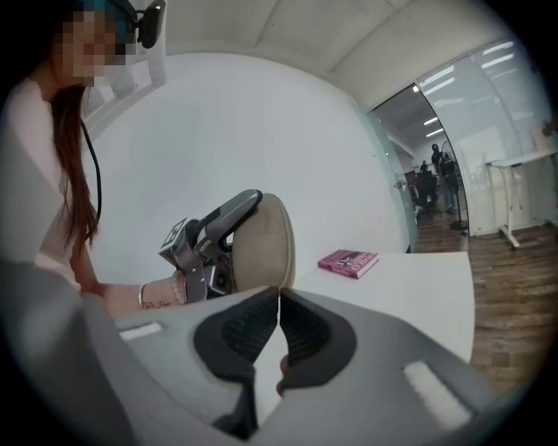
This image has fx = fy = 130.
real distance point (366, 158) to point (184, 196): 1.56 m
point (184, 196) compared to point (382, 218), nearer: Point (184, 196)
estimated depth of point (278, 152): 0.65 m
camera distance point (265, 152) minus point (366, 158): -0.54 m
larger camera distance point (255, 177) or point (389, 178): Point (389, 178)
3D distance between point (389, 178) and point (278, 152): 1.66 m
